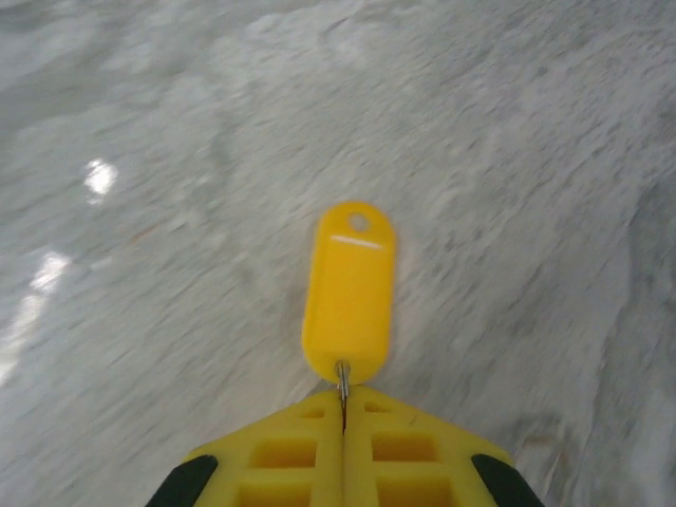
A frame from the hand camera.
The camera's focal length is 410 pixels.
Q1. what is the distance from camera to point (427, 124) minus the distance to the yellow key located at (349, 290)
A1. ~21 mm

Q2. How far do you reckon point (552, 24) is from the yellow key located at (349, 290)?
A2. ~118 mm

Q3. Point (107, 396) — depth?
A3. ~98 mm

Q4. Find the distance between point (443, 164) and the camera.
A4. ~124 mm

Q5. From the camera's point of view, is point (196, 375) more than 180 mm away? Answer yes or no.
A5. no

Q6. Which one's nearer, point (353, 316) or point (284, 419)?
A6. point (284, 419)

Q7. How far into the scene is point (552, 24), counting from the camera?
A7. ~140 mm

